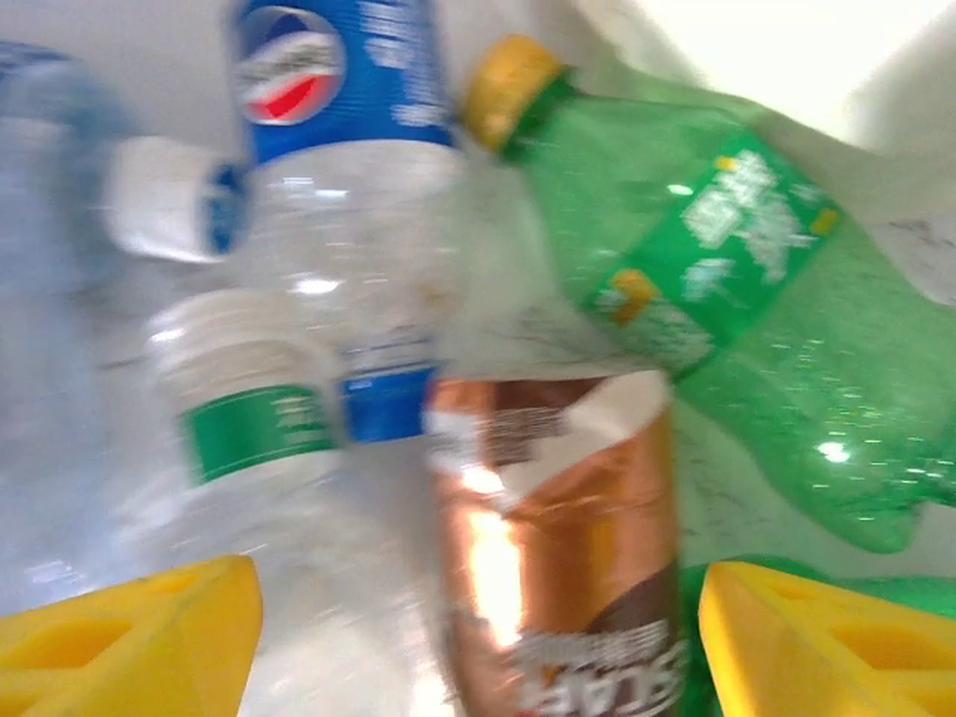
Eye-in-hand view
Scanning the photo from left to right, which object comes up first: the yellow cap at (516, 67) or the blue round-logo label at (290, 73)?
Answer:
the blue round-logo label
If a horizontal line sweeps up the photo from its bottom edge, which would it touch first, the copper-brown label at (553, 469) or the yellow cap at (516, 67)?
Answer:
the copper-brown label
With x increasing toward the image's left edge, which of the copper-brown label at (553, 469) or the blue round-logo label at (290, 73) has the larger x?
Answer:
the blue round-logo label
